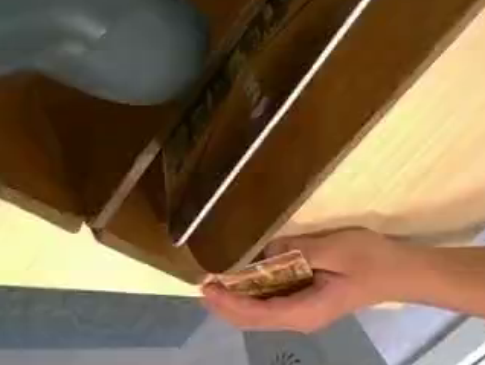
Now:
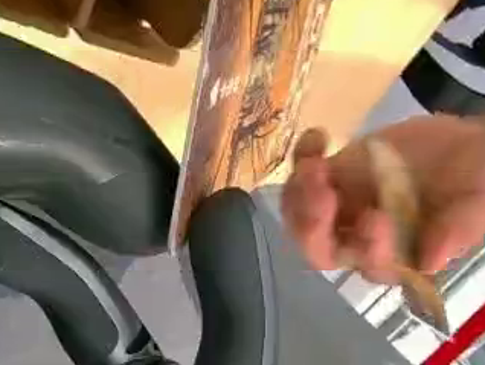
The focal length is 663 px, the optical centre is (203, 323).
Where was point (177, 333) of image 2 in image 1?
out of view
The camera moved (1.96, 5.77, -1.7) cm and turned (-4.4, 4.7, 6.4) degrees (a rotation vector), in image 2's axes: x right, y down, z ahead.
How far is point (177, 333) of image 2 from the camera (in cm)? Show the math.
In image 1: out of view, so can't triangulate
Depth by eye ≈ 290.2 cm
